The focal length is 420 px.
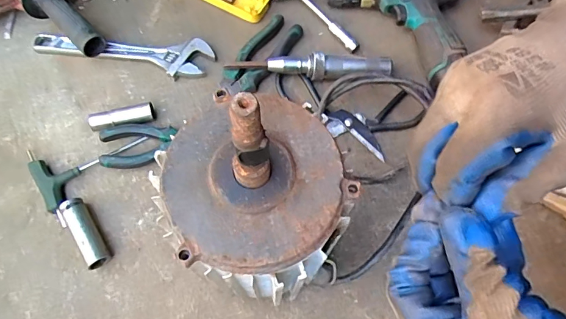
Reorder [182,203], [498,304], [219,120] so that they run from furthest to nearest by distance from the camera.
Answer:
[219,120] → [182,203] → [498,304]

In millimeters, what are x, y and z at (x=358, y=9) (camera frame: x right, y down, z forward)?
(113, -224, 625)

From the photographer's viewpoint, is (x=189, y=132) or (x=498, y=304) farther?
(x=189, y=132)

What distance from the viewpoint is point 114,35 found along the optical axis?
22.72 inches

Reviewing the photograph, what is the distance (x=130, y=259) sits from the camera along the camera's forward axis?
0.46 metres

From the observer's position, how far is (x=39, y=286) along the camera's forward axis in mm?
441

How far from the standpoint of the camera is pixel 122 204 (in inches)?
19.28

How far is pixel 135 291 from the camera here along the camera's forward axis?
0.45 meters

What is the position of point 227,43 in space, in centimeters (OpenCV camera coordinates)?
(-8.0, -16.6, 59.7)

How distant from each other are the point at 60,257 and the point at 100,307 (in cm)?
7.3

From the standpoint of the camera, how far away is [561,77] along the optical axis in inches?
7.56

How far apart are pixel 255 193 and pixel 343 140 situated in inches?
11.23

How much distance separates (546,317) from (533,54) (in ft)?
0.41

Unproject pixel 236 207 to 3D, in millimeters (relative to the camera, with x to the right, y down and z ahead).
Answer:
(-31, 32, 281)

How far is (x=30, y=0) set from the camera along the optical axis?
20.75 inches

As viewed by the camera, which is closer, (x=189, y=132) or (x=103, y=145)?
(x=189, y=132)

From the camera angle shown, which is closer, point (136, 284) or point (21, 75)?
point (136, 284)

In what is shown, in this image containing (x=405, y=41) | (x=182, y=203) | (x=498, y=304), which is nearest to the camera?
(x=498, y=304)

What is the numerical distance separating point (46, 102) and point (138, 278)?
255 millimetres

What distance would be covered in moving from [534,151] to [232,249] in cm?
18.2

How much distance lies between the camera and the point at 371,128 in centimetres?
55.1

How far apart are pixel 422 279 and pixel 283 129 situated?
0.14 m

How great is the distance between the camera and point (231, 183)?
28.7cm
